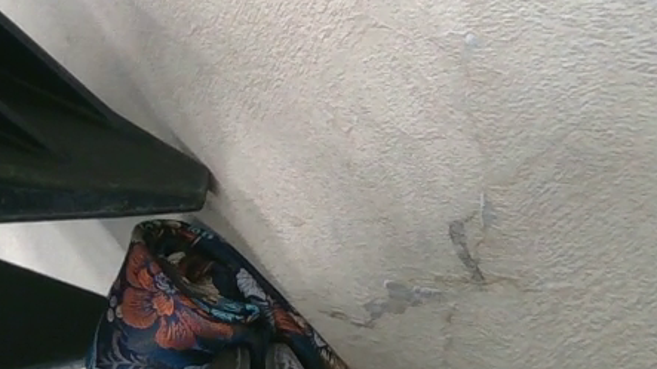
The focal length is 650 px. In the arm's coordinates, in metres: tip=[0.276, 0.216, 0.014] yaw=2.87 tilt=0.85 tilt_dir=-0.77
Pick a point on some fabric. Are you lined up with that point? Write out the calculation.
Fabric: pixel (196, 303)
Spot straight below the gripper: (294, 328)
Offset right in the image ≈ -0.010 m
Offset up in the image ≈ 0.012 m
Image right, in the arm's axes = (cos(yaw), sin(yaw)) = (cos(2.87), sin(2.87)) = (-0.963, 0.268)
Image up, in the arm's axes = (-sin(yaw), cos(yaw)) = (-0.268, -0.963)
Move = offset right × image right + offset up × image up = -0.010 × (-0.963, 0.268) + 0.012 × (-0.268, -0.963) = (0.006, -0.014) m
Goal = tip + move = (0.276, 0.216) + (0.006, -0.014) = (0.282, 0.202) m
Length of the move = √(0.006² + (-0.014)²) = 0.015 m
Lined up (within 0.02 m)? 0.015 < 0.02, so yes
